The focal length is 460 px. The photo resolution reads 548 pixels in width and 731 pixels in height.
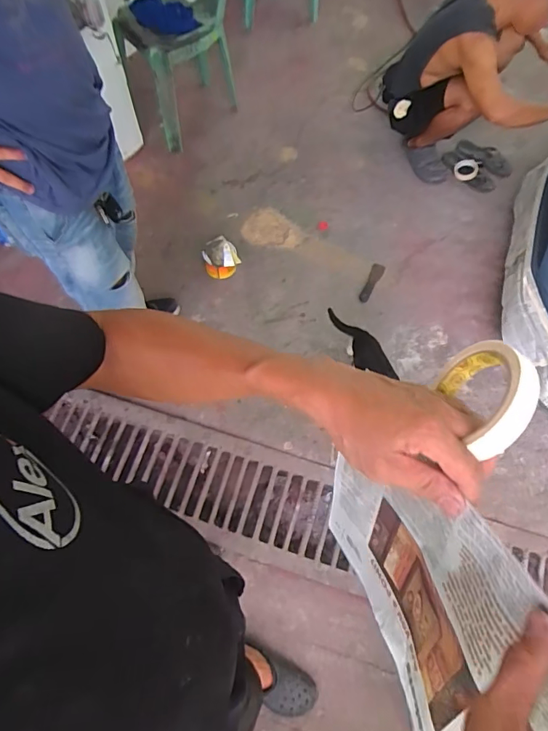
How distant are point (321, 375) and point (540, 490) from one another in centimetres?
137.9

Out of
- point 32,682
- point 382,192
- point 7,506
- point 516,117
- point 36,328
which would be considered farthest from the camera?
point 382,192

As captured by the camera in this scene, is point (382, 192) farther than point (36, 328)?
Yes

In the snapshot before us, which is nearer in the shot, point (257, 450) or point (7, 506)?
point (7, 506)

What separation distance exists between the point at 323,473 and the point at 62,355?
114.9 centimetres

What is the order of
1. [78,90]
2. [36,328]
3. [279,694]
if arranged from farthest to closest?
[279,694] → [78,90] → [36,328]

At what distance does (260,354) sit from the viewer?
385mm

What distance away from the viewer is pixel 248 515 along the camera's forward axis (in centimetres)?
147.9

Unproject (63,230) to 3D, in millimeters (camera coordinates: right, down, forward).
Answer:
(-451, -289, 974)

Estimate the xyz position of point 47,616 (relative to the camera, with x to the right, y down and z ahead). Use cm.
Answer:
(-11.8, 13.0, 23.7)

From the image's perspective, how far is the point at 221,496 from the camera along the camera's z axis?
1524 millimetres

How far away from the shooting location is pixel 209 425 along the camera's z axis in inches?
60.44

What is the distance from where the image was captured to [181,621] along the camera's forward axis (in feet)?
1.16

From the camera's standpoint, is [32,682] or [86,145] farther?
[86,145]

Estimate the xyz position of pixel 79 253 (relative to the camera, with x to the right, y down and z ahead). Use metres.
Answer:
(-0.434, -0.251, 1.019)

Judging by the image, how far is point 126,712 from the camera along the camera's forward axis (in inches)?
10.25

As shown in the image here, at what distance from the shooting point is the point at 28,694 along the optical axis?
0.695 ft

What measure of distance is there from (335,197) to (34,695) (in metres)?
2.01

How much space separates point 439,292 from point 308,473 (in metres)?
0.84

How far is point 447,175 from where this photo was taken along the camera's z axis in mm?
1995

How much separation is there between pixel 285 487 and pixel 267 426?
21.9 cm

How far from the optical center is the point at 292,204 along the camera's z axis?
2.03m

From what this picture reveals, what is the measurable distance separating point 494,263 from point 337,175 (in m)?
0.78
